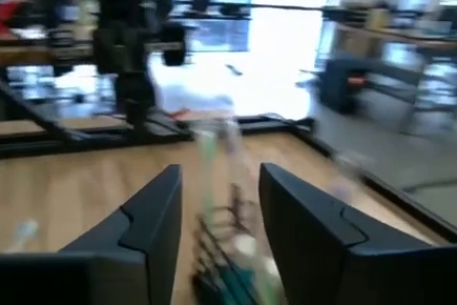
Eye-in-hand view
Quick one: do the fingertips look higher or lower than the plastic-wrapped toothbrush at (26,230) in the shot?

higher

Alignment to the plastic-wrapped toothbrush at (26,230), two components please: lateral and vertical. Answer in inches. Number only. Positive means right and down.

-9.1, +9.2

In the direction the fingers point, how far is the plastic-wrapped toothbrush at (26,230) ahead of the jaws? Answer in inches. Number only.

10.7

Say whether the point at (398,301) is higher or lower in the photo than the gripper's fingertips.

lower

